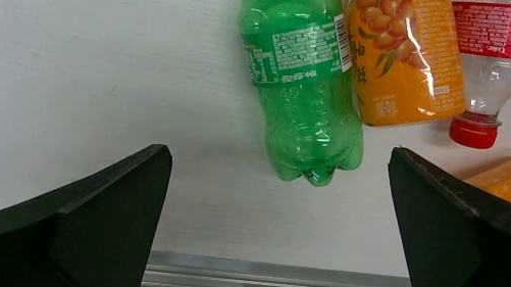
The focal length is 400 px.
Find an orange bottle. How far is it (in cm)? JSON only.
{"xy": [400, 14], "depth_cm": 21.1}
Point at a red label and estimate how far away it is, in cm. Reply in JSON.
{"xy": [491, 30], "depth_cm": 22.9}
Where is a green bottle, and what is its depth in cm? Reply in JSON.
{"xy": [292, 24], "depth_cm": 20.8}
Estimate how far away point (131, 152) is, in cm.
27.1
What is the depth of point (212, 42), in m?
0.260
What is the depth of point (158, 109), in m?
0.266
